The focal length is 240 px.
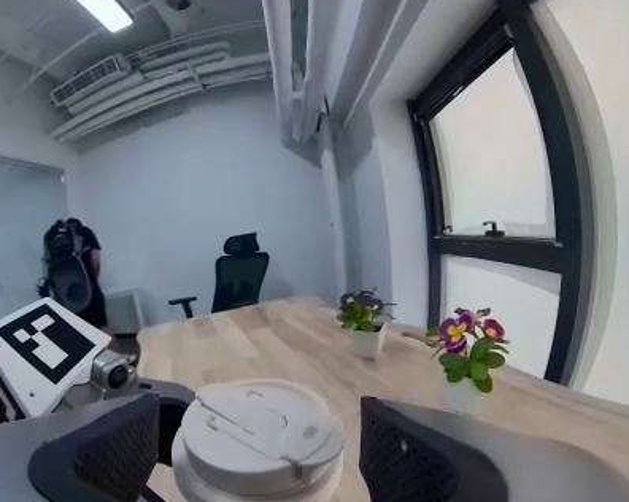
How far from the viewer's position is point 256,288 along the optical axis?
5.761 ft

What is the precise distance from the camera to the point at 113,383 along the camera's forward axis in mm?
106

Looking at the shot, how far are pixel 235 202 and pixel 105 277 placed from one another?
1979mm

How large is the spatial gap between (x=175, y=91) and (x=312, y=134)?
150.6 centimetres

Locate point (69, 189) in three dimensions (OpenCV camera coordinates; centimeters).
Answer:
(-305.6, -93.7, 206.7)

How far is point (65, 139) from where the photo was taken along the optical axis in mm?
1893

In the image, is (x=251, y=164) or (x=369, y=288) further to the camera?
(x=251, y=164)

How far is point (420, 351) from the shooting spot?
0.516 m

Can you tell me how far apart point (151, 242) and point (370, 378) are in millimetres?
2790

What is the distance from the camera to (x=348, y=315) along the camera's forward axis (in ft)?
1.641

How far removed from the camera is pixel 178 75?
1.898 metres

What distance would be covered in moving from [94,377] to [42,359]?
0.038 m

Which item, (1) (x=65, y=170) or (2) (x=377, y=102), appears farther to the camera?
(1) (x=65, y=170)

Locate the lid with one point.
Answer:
(258, 436)

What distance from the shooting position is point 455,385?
30.2 centimetres

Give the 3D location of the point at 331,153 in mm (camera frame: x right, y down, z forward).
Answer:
(165, -849, 2102)

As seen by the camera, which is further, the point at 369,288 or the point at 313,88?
the point at 369,288

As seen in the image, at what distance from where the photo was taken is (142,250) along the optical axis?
7.705ft
